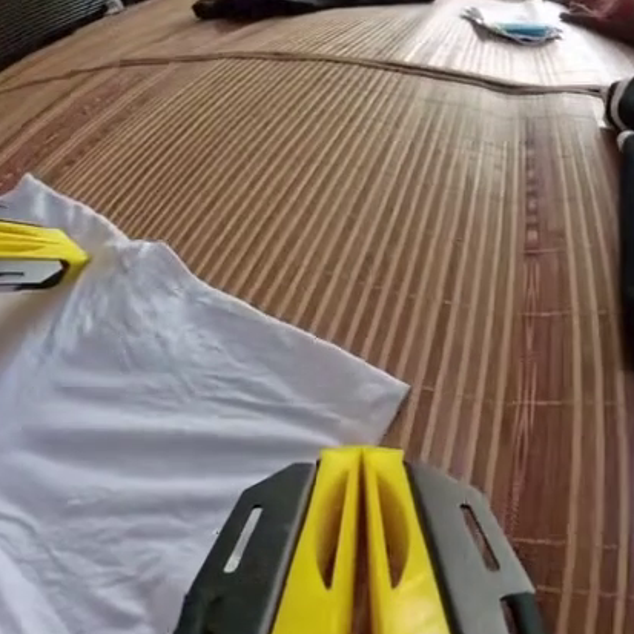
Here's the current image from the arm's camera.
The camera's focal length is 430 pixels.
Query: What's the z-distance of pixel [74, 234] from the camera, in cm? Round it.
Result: 38 cm
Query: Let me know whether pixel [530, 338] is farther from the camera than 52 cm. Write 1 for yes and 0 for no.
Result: 0
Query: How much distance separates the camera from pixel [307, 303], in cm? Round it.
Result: 30 cm
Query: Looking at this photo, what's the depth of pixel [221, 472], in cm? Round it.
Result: 22 cm
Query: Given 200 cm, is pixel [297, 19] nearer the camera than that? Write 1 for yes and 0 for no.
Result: 1
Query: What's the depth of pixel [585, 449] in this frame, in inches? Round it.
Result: 8 in
